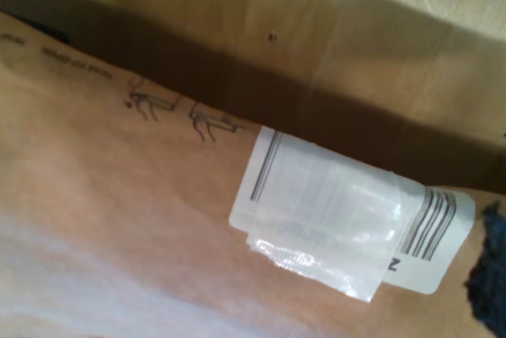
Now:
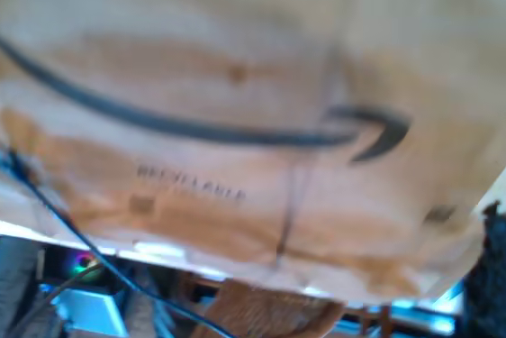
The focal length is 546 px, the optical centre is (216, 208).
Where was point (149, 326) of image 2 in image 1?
out of view
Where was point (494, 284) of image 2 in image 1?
on the gripper
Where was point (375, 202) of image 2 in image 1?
out of view
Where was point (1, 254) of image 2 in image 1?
out of view
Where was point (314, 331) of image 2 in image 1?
out of view
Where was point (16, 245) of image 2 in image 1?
out of view
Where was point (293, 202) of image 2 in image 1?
out of view
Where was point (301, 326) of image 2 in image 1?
out of view
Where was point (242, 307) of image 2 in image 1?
out of view
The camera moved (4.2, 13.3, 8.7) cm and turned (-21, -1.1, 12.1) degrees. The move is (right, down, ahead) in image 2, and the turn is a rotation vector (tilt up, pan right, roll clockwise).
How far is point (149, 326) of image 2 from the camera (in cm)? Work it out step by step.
Same point in image 1: out of view, so can't triangulate
Depth ~ 258.6 cm
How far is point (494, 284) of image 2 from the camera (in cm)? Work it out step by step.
Same point in image 1: it moves with the camera, so can't triangulate
Depth ~ 12.7 cm
